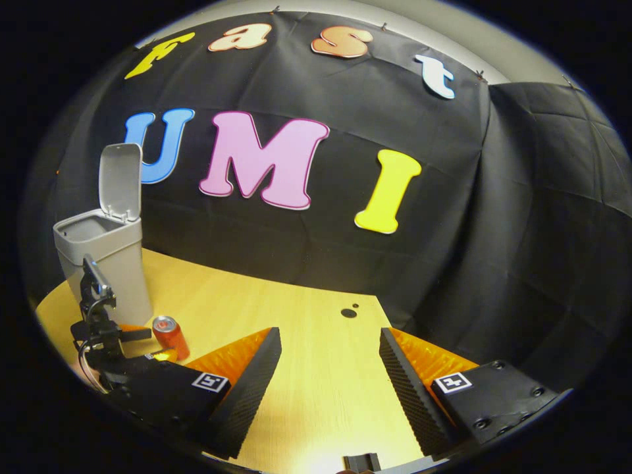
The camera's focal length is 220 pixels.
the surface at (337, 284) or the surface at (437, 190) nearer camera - the surface at (437, 190)
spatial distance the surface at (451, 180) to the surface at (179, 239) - 100.9 cm
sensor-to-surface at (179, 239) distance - 65.0 cm
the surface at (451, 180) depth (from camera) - 59.9 cm
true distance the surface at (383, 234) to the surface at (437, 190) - 26.2 cm
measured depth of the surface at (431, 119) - 50.8 cm
